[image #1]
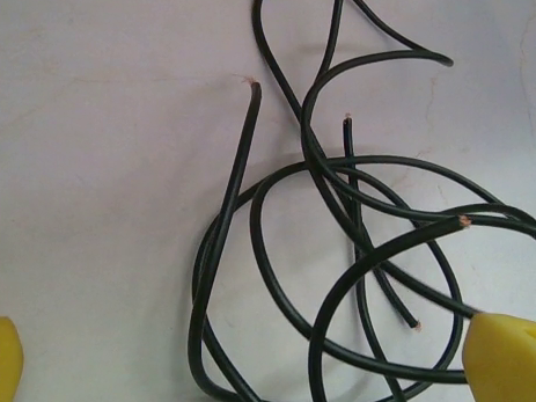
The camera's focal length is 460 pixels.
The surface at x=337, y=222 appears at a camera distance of 171 millimetres.
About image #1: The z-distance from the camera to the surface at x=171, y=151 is 136 millimetres.
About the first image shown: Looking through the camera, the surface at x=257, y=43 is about 171 millimetres away.
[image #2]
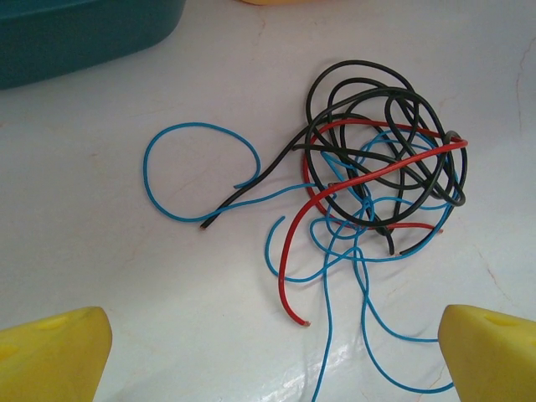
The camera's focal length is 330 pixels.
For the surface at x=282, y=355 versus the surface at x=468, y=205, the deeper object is the surface at x=468, y=205.
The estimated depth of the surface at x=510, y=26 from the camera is 342 millimetres.
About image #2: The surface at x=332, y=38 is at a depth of 246 millimetres.
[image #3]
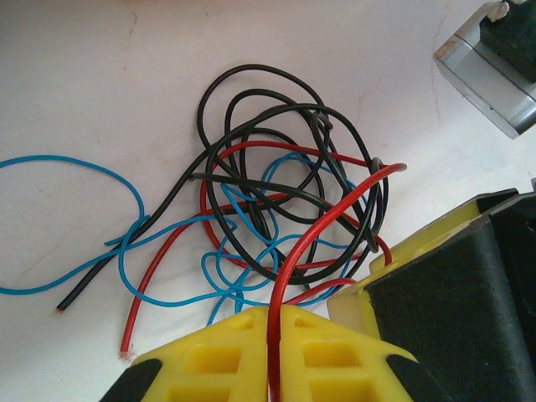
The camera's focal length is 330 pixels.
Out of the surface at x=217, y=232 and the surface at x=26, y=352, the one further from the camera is the surface at x=217, y=232.
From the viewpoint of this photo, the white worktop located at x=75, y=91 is 151 millimetres away.
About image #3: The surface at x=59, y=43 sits 152 millimetres from the camera.
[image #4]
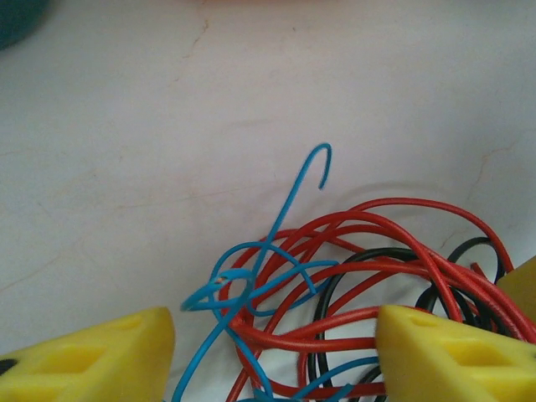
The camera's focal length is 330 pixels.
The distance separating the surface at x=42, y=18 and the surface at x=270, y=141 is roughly 101 millimetres.
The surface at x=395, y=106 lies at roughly 172 millimetres from the camera.
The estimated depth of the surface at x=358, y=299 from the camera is 145 millimetres.
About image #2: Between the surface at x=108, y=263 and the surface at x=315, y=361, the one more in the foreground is the surface at x=108, y=263.
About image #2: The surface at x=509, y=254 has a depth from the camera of 272 millimetres.
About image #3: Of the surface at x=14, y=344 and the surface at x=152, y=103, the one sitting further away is the surface at x=152, y=103.
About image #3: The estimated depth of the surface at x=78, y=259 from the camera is 140 millimetres.
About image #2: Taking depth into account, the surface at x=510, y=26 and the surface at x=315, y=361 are 388 millimetres apart.
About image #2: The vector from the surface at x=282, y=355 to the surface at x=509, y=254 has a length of 217 millimetres.
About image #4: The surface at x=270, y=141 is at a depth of 148 millimetres.
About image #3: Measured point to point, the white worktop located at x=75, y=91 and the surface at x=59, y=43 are 24 millimetres apart.
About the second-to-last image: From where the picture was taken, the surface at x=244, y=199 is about 177 millimetres away.
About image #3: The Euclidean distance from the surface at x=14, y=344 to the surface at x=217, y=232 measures 94 millimetres.
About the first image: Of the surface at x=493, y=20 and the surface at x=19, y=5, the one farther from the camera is the surface at x=493, y=20.
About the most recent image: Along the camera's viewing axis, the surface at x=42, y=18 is 127 millimetres out.
